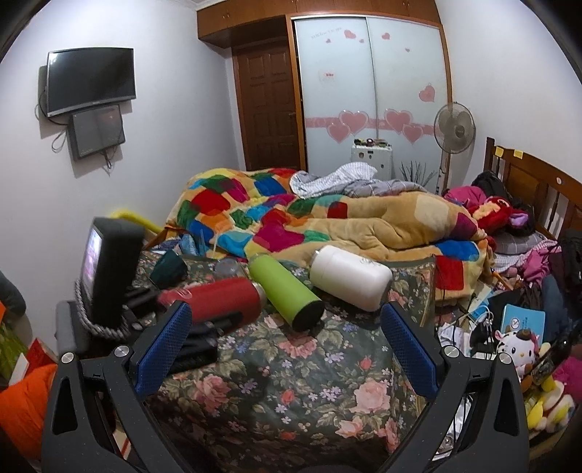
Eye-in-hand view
**I'm about to grab the green tumbler. How wide is it?
A: 2.3 in B: 4.8 in**
A

